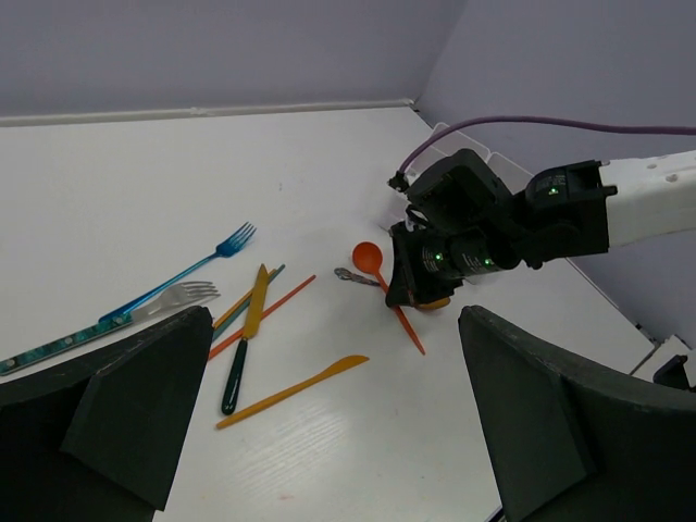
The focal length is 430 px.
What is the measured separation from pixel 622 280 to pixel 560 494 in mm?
844

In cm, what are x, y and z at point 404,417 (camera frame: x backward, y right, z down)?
(-47.4, 5.9, 16.7)

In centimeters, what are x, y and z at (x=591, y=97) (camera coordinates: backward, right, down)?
(-74.7, 42.6, -30.2)

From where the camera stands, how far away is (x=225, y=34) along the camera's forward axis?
2.163 ft

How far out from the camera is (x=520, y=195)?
0.389 metres

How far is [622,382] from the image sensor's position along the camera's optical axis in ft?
0.260

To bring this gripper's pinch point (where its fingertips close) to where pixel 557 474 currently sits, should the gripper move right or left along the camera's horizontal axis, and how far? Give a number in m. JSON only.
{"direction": "right", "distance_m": 0.045}

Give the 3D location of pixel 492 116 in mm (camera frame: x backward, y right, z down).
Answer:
(-895, 298, -318)

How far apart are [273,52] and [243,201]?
30.5 centimetres

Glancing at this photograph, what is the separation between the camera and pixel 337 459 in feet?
1.376

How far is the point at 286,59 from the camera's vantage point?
754 millimetres

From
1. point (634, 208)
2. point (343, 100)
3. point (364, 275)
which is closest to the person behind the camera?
point (634, 208)

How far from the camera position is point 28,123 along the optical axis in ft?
1.888

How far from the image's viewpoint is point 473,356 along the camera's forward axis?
0.436ft

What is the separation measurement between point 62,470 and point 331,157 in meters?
0.719

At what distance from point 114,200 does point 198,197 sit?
0.336ft

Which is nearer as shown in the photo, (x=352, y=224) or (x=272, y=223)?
(x=272, y=223)

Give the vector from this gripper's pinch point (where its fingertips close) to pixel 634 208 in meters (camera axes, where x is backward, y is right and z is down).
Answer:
(-0.183, 0.230, -0.063)

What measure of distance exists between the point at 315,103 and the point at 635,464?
2.915 ft

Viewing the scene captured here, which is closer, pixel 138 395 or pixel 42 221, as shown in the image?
pixel 138 395

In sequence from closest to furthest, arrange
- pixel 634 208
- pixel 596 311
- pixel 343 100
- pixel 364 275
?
1. pixel 634 208
2. pixel 364 275
3. pixel 596 311
4. pixel 343 100

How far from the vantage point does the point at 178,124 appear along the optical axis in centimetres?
67.0

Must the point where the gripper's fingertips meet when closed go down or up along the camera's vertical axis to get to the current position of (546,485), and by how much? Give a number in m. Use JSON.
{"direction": "down", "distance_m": 0.027}

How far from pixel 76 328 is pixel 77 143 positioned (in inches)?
11.70

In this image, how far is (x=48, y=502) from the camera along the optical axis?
7.2cm

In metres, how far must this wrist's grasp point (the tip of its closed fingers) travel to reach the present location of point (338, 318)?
0.386

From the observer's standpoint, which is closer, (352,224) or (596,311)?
(352,224)
